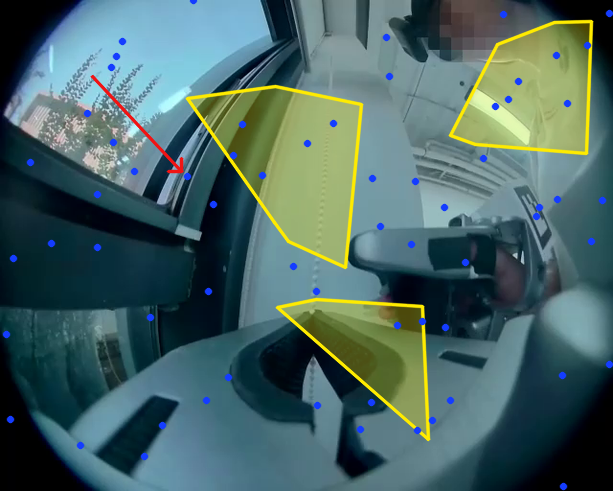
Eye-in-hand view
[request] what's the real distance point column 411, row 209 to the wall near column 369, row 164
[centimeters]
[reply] 9.3
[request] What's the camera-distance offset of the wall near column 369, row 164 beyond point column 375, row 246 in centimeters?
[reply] 11.1
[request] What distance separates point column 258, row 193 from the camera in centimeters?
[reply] 18.8
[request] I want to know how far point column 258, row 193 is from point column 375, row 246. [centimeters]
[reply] 16.8
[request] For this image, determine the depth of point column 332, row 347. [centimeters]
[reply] 8.6
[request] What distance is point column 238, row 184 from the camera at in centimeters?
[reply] 16.5
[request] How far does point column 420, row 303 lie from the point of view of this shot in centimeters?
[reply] 9.0
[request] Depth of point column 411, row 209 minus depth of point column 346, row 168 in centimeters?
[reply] -3.6
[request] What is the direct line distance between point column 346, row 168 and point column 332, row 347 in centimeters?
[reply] 22.2
